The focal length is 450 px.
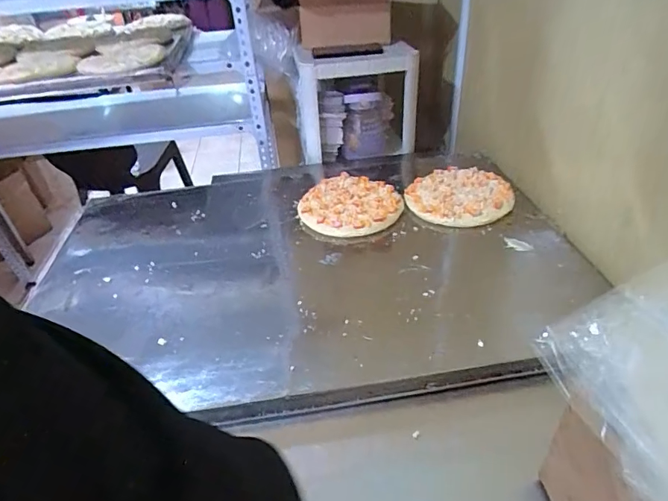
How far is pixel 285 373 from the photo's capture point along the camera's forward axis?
0.58 m

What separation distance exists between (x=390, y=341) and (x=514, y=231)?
35.2 cm

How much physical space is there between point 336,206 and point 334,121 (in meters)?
0.32

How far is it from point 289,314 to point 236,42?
0.77m

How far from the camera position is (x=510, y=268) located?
0.74 meters

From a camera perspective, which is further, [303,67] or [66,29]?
[66,29]

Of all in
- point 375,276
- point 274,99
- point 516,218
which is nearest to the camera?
point 375,276

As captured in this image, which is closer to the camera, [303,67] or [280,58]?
[303,67]

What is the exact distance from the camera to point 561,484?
428 mm

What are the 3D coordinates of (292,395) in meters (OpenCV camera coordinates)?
(-0.052, 0.181, 0.560)

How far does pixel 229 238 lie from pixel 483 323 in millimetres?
499

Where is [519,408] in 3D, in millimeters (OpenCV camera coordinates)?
(235, 201, 571)

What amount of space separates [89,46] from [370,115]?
767 mm

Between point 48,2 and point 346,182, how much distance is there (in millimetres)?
1170

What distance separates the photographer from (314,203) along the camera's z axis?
34.81 inches

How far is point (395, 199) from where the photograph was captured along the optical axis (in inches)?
35.18

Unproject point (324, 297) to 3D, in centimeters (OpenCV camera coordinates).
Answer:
(-1.4, 7.4, 69.8)

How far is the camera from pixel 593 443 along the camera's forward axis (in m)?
0.37

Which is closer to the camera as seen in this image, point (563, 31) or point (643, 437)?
point (643, 437)

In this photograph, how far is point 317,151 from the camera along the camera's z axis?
3.787 ft

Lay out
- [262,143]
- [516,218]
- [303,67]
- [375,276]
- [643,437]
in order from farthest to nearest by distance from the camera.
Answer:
1. [262,143]
2. [303,67]
3. [516,218]
4. [375,276]
5. [643,437]

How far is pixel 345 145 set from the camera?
1155 mm

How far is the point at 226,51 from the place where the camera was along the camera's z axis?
3.761 ft
